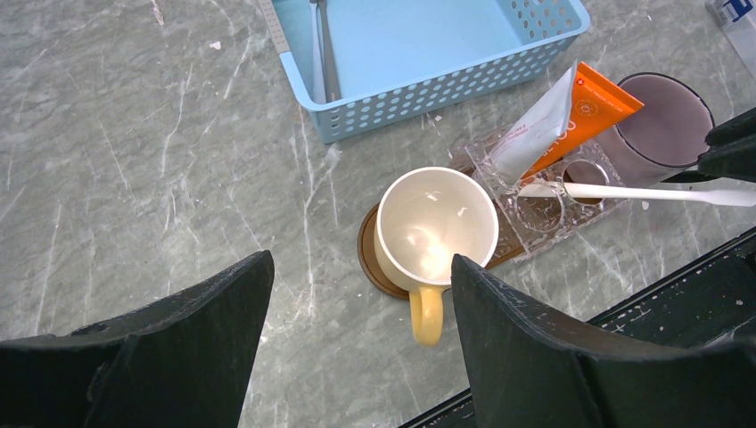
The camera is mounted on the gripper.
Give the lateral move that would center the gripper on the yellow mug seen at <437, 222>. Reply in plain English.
Measured sideways from the fingers, the position of the yellow mug seen at <437, 222> is 2 in right.
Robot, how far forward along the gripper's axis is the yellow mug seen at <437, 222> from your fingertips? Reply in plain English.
The fingertips would draw even with the yellow mug seen at <437, 222> after a forward move of 5 in.
